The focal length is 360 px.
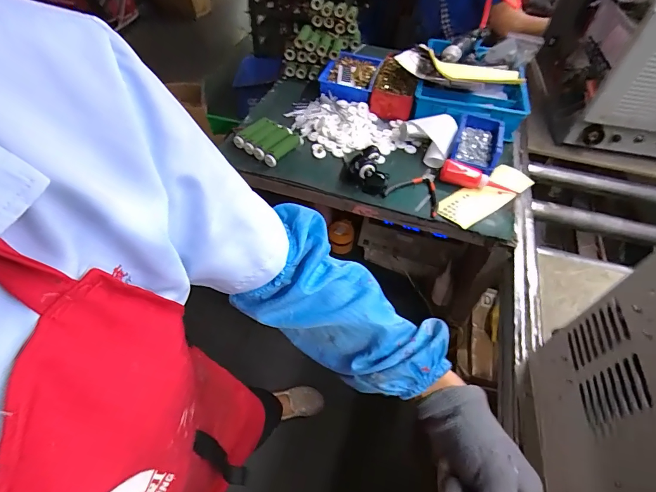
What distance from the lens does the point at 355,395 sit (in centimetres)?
127.2

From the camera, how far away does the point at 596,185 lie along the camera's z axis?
3.033 ft

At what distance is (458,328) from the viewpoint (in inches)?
39.24

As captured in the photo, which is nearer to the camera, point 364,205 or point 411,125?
point 364,205

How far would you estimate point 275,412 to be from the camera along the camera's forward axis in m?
1.148

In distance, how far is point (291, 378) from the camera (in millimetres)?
1289

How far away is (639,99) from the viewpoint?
0.835m

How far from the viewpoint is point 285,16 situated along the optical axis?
2.362m

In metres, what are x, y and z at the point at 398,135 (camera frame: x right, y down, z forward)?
(0.181, -0.281, 0.914)

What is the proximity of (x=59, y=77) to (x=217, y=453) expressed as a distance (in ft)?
1.489

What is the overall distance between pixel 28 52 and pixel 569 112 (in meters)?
1.176

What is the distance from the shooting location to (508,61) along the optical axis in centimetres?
108.0

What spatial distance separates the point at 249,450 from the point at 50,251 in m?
0.640

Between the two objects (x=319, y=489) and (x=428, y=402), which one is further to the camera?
(x=319, y=489)

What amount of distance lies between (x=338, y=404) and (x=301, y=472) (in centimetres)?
24.2

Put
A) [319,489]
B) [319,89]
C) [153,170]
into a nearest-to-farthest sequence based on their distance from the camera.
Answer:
[153,170] → [319,89] → [319,489]

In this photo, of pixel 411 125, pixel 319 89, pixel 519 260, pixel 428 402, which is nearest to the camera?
pixel 428 402

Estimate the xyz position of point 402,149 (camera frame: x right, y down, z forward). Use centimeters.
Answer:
(18.8, -24.3, 90.2)

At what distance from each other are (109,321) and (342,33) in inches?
46.21

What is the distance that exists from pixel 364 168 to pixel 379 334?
49.8cm

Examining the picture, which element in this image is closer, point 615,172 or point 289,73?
point 615,172

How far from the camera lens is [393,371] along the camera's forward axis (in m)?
0.316

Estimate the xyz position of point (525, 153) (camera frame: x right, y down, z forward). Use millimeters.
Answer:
(525, -247, 956)
